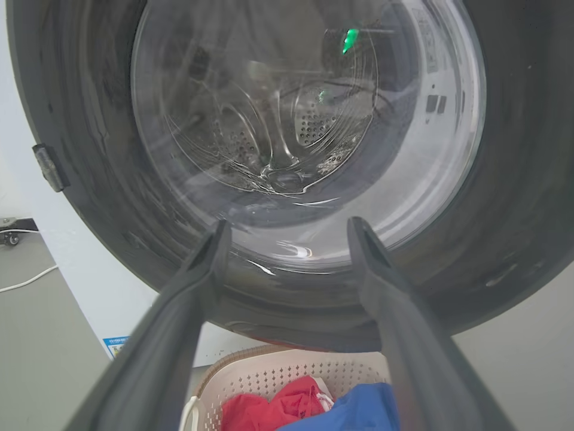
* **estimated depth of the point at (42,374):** 22.9 in
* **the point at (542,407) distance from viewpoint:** 19.1 in
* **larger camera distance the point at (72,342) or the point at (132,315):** The point at (72,342)
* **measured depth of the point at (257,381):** 18.4 in
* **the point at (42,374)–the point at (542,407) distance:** 37.1 in
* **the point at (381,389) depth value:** 15.9 in
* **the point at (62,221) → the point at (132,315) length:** 7.0 in
